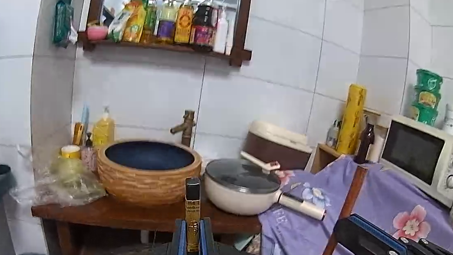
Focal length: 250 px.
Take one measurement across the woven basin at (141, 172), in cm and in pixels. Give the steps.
Actual size ≈ 35.0 cm
Edges: (98, 171), (199, 174)
Size in pixels = √((199 − 98)² + (174 − 171)²) = 101 px
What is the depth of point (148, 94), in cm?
109.5
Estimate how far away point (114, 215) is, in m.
0.764
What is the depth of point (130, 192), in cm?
78.3
